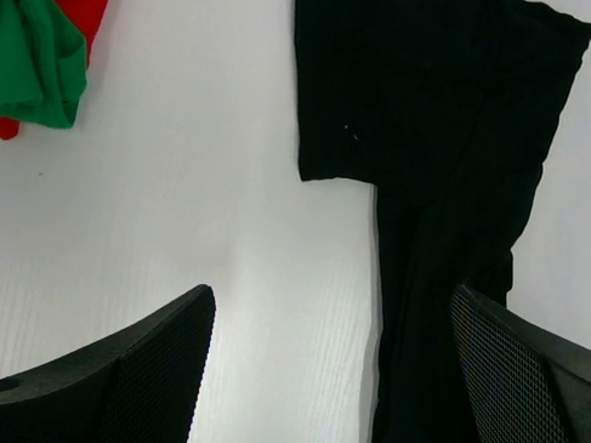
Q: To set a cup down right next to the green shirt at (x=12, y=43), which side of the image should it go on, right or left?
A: left
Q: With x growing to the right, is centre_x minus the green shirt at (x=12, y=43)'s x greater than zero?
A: yes
